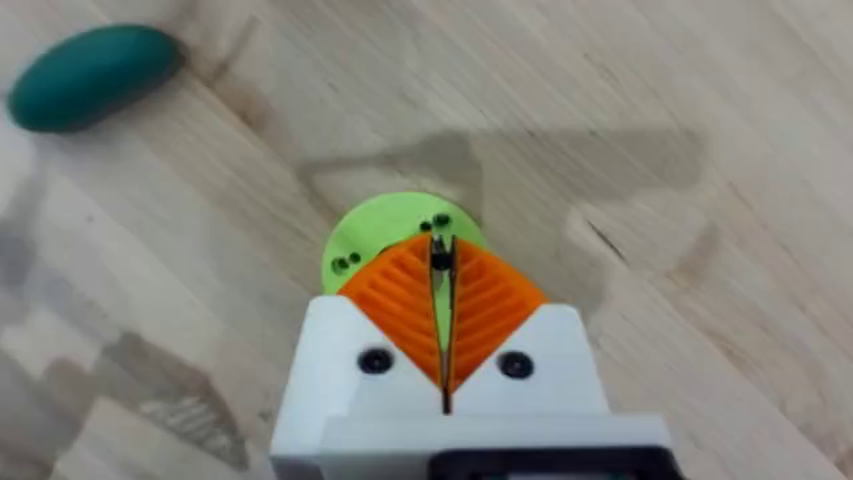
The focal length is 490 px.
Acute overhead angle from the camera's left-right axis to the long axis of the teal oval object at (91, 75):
28 degrees
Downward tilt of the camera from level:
81 degrees
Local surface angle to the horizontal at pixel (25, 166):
0 degrees
